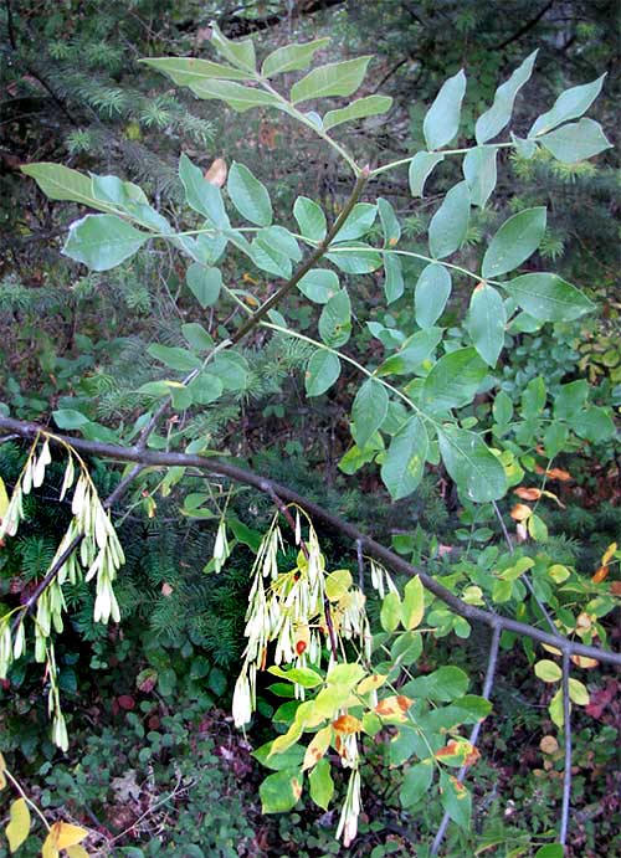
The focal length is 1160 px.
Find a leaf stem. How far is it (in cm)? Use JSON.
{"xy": [439, 153], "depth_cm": 81.7}
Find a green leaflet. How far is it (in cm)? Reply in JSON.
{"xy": [194, 70], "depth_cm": 74.7}
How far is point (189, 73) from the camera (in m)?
0.750
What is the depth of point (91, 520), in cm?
98.9
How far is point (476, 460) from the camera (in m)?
0.944
